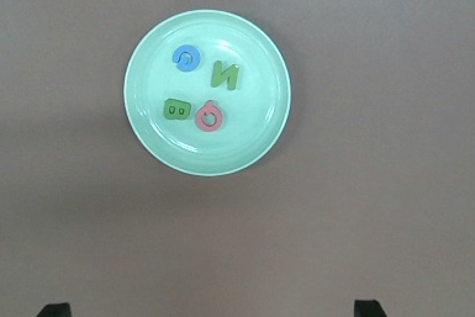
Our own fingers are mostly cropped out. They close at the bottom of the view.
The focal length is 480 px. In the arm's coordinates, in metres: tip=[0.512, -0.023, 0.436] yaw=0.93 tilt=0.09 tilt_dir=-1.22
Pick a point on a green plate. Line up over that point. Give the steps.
Green plate: pixel (207, 88)
Spot straight below the gripper: (249, 117)
Error right in the image ≈ -0.051 m
Error up in the image ≈ 0.036 m
Image right, in the arm's axes = (cos(yaw), sin(yaw)) = (cos(0.93), sin(0.93)) = (0.598, 0.802)
Image up, in the arm's axes = (-sin(yaw), cos(yaw)) = (-0.802, 0.598)
Move = error right × image right + error up × image up = -0.051 × (0.598, 0.802) + 0.036 × (-0.802, 0.598) = (-0.059, -0.019) m
Target = tip + move = (0.512, -0.023) + (-0.059, -0.019) = (0.453, -0.042) m
Length of the move = √((-0.059)² + (-0.019)²) = 0.062 m
Lined up to begin with (within 0.02 m)? 0.062 ≥ 0.02, so no
